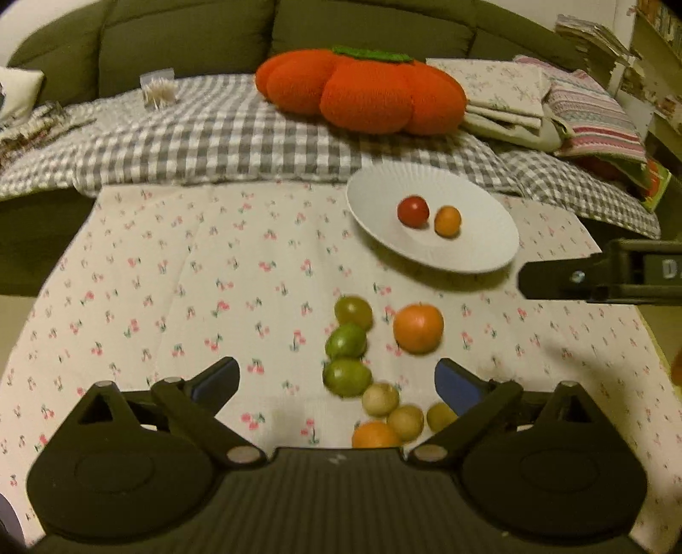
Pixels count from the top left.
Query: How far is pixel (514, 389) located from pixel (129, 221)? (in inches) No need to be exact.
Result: Approximately 17 inches
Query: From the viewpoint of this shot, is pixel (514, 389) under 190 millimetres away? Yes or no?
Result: Yes
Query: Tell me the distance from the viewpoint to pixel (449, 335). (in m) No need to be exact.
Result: Approximately 0.27 metres
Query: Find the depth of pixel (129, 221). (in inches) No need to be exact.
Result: Approximately 13 inches
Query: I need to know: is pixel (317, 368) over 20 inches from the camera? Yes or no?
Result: No
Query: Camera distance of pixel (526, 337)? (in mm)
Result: Approximately 277 millimetres
